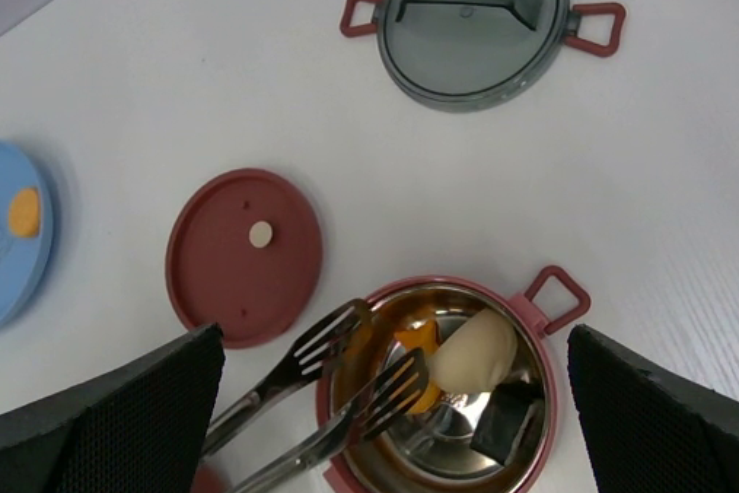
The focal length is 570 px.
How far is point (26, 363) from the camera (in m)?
0.53
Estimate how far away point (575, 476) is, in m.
0.35
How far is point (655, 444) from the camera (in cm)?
9.8
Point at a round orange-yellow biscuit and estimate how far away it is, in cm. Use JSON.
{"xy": [24, 219], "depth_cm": 53.5}
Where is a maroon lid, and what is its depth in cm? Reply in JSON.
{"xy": [248, 286], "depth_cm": 45.4}
